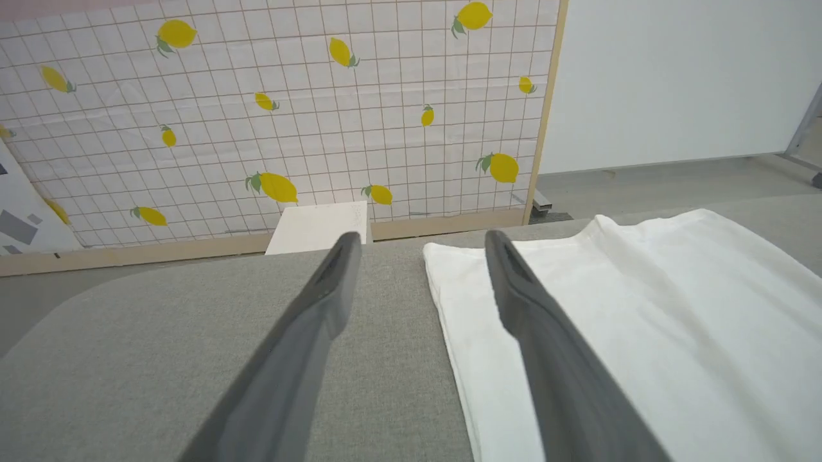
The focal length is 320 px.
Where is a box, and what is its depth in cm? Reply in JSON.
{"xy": [318, 227], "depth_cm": 76.5}
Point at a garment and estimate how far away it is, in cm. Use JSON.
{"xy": [642, 321], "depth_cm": 23.8}
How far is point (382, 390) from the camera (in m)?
0.21
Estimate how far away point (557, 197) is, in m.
1.11
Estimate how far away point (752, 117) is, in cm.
105.1
